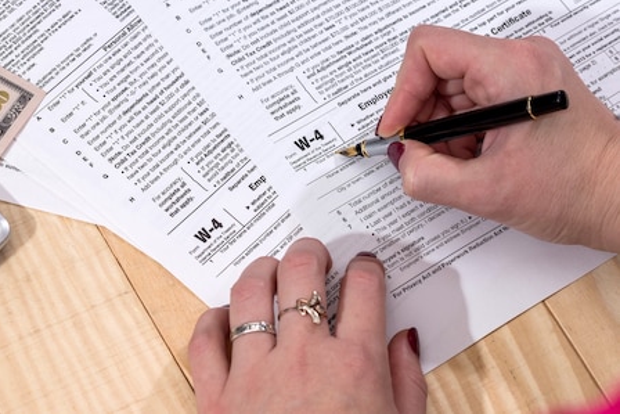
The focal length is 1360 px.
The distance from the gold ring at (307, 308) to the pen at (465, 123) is 0.105 m.
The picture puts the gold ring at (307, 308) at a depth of 0.590 m.
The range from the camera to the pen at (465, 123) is 0.586 m.
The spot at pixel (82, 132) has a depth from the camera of 0.640 m.
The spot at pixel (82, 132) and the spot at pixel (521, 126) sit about 0.201 m from each other.
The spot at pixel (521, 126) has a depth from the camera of 0.588 m.
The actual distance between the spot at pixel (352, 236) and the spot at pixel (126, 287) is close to 0.108 m.
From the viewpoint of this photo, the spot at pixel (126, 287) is 0.625 m away.
